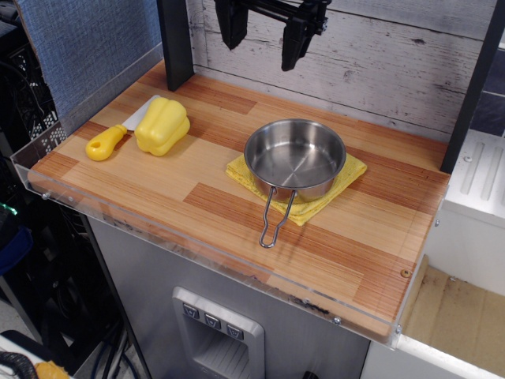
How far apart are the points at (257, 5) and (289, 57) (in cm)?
4.7
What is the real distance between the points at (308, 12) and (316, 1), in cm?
1.2
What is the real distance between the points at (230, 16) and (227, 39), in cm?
2.2
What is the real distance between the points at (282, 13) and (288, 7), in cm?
0.7
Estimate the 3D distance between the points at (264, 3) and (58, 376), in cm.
29.4
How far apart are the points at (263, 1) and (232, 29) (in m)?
0.04
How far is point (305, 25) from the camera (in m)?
0.36
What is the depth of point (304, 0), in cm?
34.9
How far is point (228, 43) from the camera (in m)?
0.41
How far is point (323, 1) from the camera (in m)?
0.35
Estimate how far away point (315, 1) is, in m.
0.35
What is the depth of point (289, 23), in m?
0.36
